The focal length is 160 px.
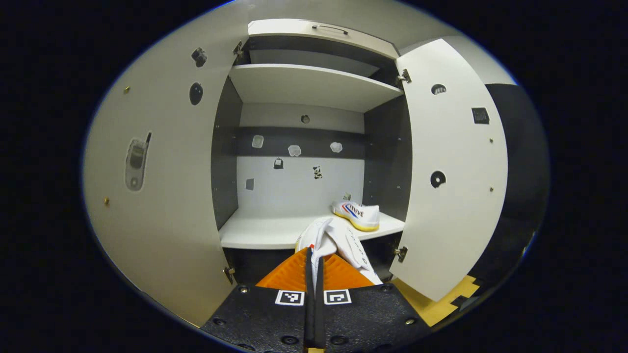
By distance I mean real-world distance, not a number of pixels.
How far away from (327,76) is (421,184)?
0.39 m

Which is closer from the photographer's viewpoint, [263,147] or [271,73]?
[271,73]

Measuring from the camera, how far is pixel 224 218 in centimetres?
35.2

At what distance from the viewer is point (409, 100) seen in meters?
0.33

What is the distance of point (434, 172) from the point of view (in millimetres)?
278

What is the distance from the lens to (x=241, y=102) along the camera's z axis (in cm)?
43.8

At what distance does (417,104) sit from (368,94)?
0.17 m

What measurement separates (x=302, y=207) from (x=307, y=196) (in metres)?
0.05

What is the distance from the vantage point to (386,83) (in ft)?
1.35

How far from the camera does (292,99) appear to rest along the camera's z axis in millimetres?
481

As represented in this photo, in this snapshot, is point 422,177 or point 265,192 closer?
point 422,177

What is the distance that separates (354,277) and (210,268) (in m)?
0.26

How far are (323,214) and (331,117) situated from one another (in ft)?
1.31

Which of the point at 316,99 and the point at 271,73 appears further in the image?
the point at 316,99

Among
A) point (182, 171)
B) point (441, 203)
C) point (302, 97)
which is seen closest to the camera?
point (182, 171)

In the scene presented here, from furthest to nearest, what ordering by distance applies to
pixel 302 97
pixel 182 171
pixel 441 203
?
pixel 302 97 → pixel 441 203 → pixel 182 171

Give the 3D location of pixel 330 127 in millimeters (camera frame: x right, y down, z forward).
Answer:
(61, -207, 546)

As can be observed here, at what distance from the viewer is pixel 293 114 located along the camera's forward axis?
0.52m

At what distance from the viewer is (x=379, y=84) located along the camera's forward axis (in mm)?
342

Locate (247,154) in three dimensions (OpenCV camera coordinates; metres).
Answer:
(-0.228, -0.089, 0.492)

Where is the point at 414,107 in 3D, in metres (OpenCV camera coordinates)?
(0.271, -0.216, 0.319)

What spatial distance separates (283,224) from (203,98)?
1.247 ft

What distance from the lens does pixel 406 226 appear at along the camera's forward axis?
1.149 ft
